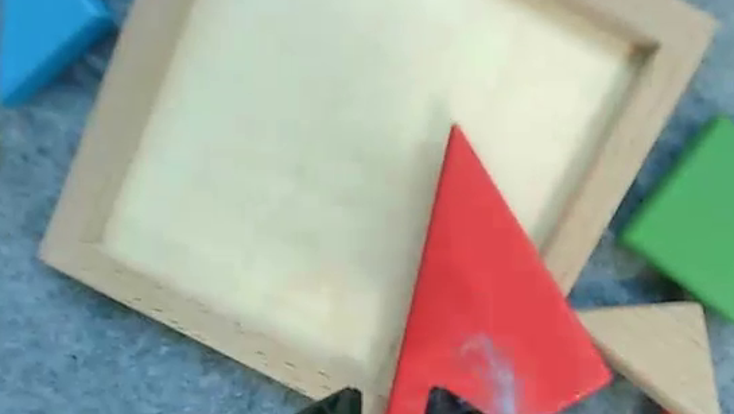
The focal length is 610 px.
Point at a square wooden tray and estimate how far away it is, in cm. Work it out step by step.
Location: (245, 201)
Opposite edges: (128, 18), (594, 245)
Size in the image = sqrt((594 - 128)^2 + (245 - 18)^2) = 518 px
Physical size ≈ 12.3 cm
Distance from the camera = focal length * physical size / size in the image = 610 * 12.3 / 518 = 14.5 cm
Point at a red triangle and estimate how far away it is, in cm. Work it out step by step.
Location: (494, 333)
Opposite edges: (408, 319), (604, 364)
Size in the image = sqrt((604 - 408)^2 + (364 - 319)^2) = 201 px
Physical size ≈ 4.7 cm
Distance from the camera = focal length * physical size / size in the image = 610 * 4.7 / 201 = 14.3 cm
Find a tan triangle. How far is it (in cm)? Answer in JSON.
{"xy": [652, 343], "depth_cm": 14.6}
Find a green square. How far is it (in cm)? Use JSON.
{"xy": [727, 221], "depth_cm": 14.1}
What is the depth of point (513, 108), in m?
0.145
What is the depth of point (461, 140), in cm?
13.5
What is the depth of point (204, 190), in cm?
15.0
